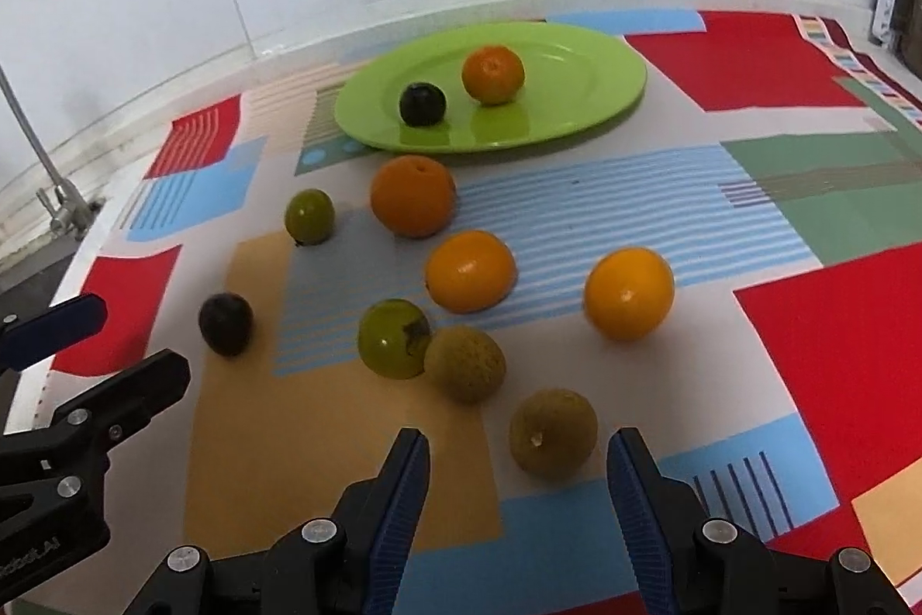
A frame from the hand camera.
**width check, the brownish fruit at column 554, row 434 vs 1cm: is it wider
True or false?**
true

